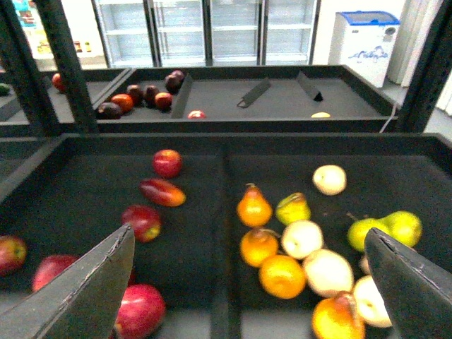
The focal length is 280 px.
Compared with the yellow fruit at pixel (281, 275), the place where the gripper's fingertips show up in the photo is higher.
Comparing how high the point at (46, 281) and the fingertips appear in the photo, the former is lower.
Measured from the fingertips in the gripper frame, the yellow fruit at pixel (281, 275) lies 8.6 cm to the right, 32.5 cm down and 25.5 cm forward.
